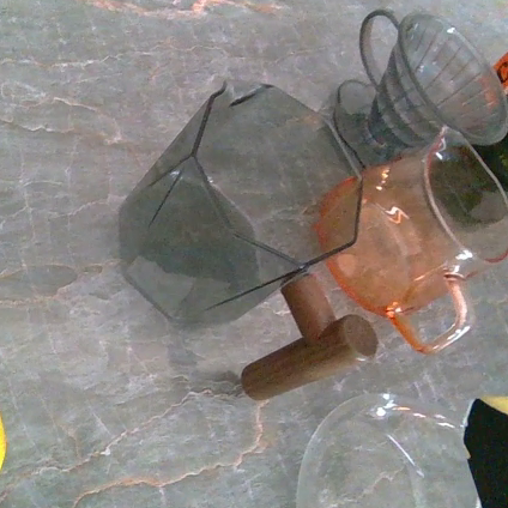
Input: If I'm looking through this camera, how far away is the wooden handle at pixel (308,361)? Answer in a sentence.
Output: The wooden handle at pixel (308,361) sits 19.8 centimeters from the camera.
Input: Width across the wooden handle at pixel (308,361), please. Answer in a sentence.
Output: A grasp on the wooden handle at pixel (308,361) requires a jaw opening of about 1.8 centimeters.
